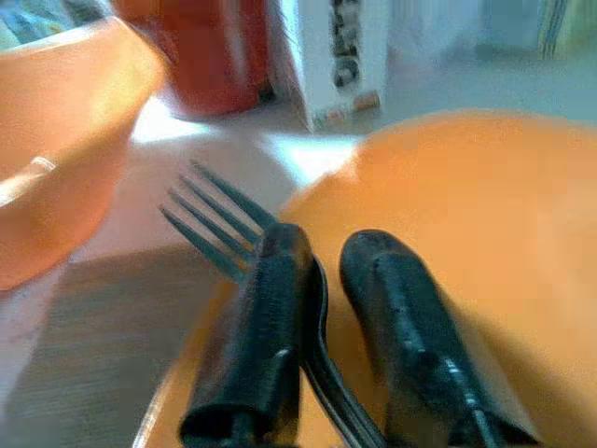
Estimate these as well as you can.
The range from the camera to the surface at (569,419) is 8 cm.
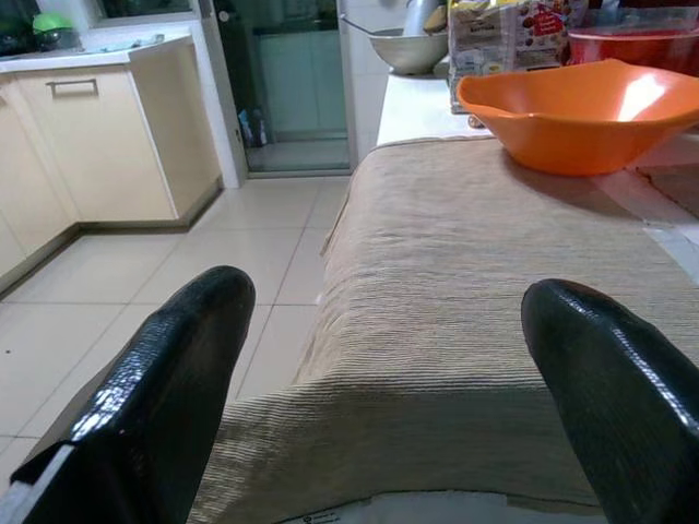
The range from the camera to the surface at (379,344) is 20 cm.
